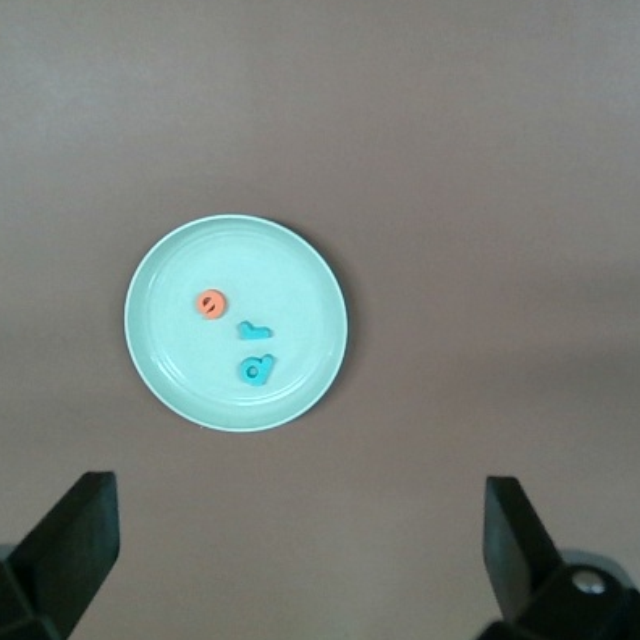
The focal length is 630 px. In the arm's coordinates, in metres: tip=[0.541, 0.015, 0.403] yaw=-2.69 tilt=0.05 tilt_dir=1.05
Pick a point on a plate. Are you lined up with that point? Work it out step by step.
Plate: at (241, 366)
Spot straight below the gripper: (351, 263)
Offset right in the picture ≈ -0.101 m
Offset up in the picture ≈ -0.094 m
Picture right, in the arm's axes = (cos(yaw), sin(yaw)) = (cos(-2.69), sin(-2.69)) = (-0.900, -0.436)
Picture up, in the arm's axes = (-sin(yaw), cos(yaw)) = (0.436, -0.900)
Move = offset right * picture right + offset up * picture up = -0.101 * (-0.900, -0.436) + (-0.094) * (0.436, -0.900) = (0.050, 0.129) m
New position = tip + move = (0.541, 0.015) + (0.050, 0.129) = (0.591, 0.144) m
Length of the move = sqrt(0.050^2 + 0.129^2) = 0.138 m
Lined up (within 0.02 m)? 0.138 >= 0.02, so no
